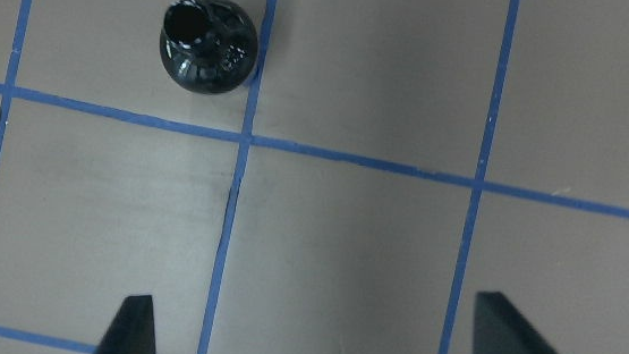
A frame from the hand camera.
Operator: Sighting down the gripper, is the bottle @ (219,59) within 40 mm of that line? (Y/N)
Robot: N
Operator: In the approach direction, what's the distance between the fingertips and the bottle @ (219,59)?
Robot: approx. 21.3 cm
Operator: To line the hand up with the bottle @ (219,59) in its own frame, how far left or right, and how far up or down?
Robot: 4.7 cm left / 7.6 cm up
